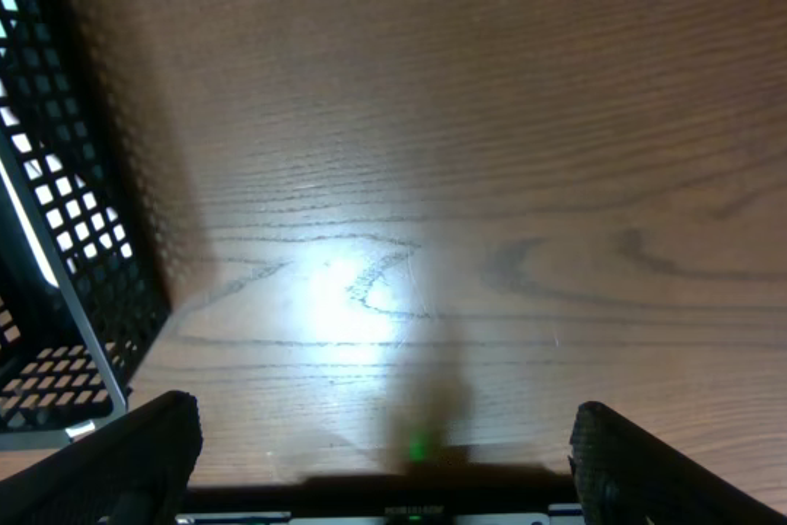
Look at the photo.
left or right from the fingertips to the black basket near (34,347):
left
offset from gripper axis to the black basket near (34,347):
24.4 centimetres to the left; 12.0 centimetres down
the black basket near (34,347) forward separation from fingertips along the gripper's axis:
19.9 centimetres
